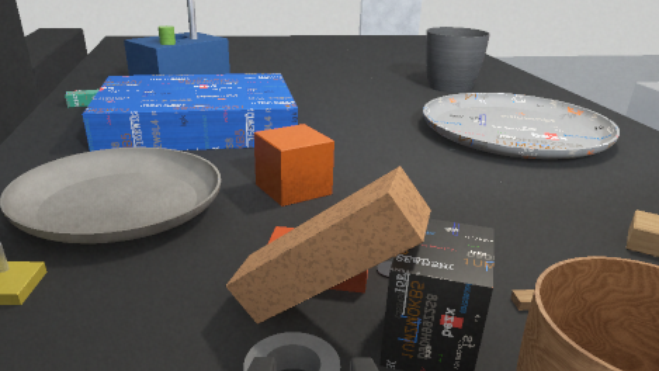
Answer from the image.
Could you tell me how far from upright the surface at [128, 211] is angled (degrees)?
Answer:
90°
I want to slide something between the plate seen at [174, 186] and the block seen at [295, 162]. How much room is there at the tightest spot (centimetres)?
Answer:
3.8 cm
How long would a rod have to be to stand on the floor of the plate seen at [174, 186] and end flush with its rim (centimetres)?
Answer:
2.0 cm
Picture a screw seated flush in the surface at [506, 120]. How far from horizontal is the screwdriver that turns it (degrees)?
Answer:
90°
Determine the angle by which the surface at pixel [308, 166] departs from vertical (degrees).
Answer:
0°
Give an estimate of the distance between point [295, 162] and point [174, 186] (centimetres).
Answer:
13.1 cm
